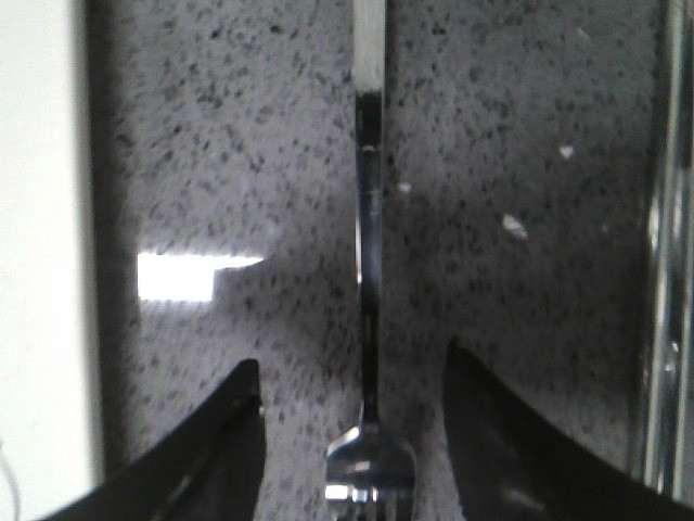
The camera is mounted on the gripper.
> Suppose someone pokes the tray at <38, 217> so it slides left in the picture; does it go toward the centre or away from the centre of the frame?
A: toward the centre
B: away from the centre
B
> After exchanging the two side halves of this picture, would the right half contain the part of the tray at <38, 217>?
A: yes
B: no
A
